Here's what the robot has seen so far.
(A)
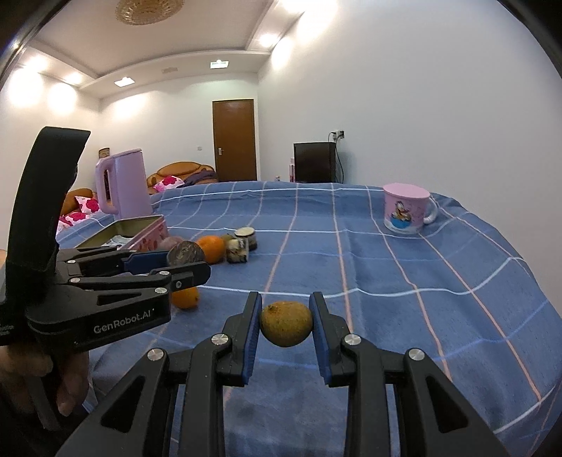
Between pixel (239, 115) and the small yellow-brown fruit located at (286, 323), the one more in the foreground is the small yellow-brown fruit located at (286, 323).
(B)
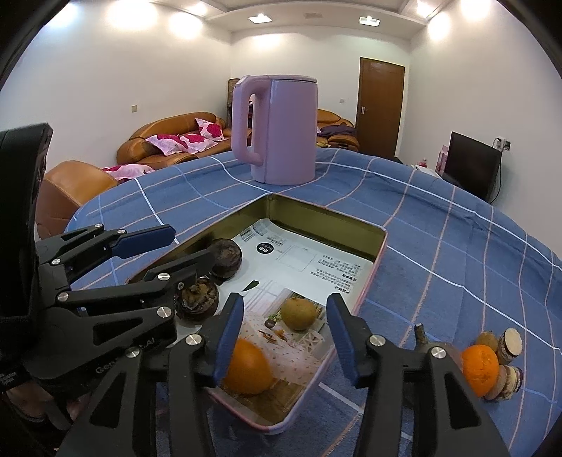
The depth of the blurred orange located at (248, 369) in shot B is 11 centimetres.
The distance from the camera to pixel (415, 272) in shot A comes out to 26 centimetres.
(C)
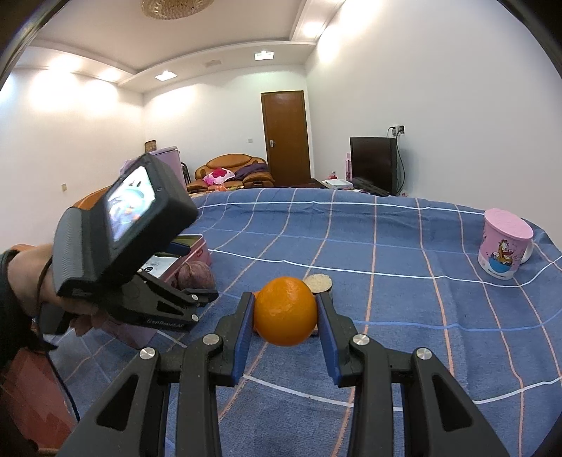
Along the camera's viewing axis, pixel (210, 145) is 390 centimetres out.
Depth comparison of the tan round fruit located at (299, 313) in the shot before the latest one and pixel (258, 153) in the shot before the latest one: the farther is pixel (258, 153) in the shot before the latest one.
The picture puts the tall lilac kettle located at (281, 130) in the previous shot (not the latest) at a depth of 35 centimetres.
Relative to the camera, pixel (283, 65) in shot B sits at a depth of 314 centimetres.
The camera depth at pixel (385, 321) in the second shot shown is 17 centimetres.
